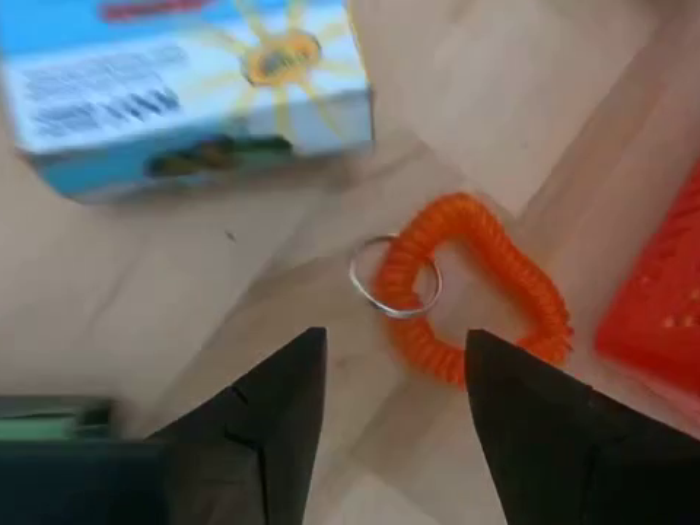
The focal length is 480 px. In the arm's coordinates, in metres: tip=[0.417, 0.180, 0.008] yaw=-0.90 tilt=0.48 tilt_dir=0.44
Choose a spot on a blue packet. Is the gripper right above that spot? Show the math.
Blue packet: pixel (177, 79)
Going straight down, the gripper lands at: (394, 343)
Gap right in the picture ≈ -0.050 m
Gap up in the picture ≈ 0.055 m
Picture right, in the arm's axes = (cos(yaw), sin(yaw)) = (cos(-0.90), sin(-0.90)) = (0.622, -0.783)
Picture up, in the arm's axes = (-sin(yaw), cos(yaw)) = (0.783, 0.622)
Move = gap right × picture right + gap up × picture up = -0.050 × (0.622, -0.783) + 0.055 × (0.783, 0.622) = (0.012, 0.073) m
New position = tip + move = (0.417, 0.180) + (0.012, 0.073) = (0.429, 0.253) m
Length of the move = √(0.012² + 0.073²) = 0.074 m
Lined up (within 0.02 m)? 0.074 ≥ 0.02, so no
